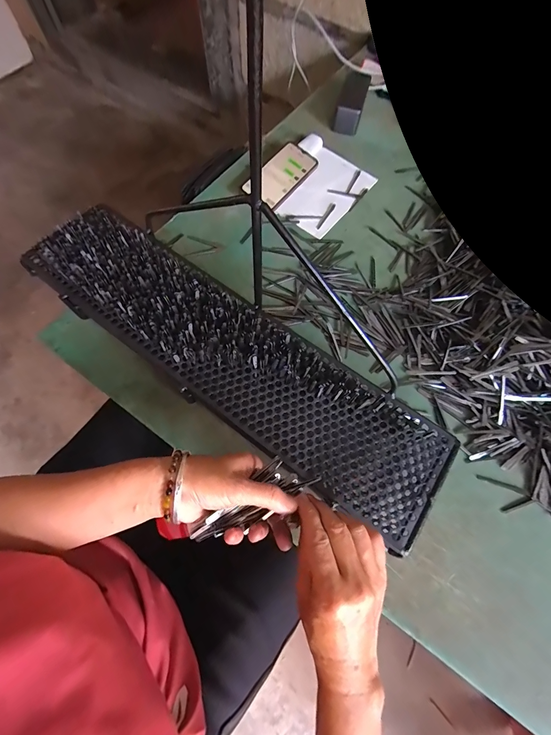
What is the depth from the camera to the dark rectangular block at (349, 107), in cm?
65.9
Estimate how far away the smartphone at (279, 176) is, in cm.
58.4
